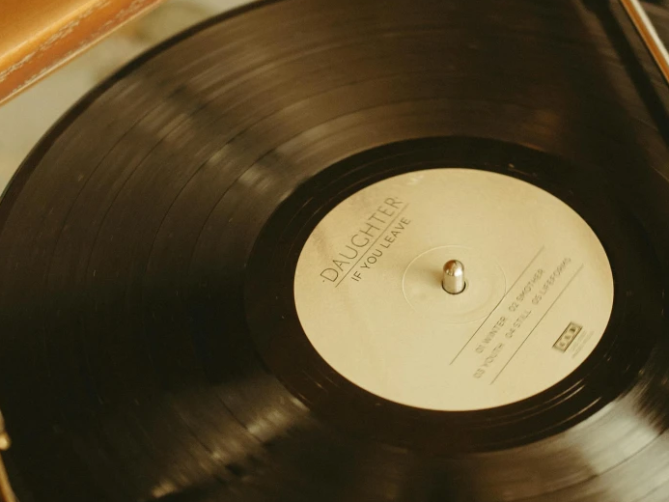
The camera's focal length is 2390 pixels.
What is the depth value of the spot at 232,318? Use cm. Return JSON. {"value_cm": 76.0}
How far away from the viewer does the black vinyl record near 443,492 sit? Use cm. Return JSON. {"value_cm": 71.3}
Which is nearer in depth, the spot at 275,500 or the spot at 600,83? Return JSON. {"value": "spot at 275,500"}
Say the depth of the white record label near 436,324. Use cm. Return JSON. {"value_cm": 76.9}
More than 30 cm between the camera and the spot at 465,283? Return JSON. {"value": true}
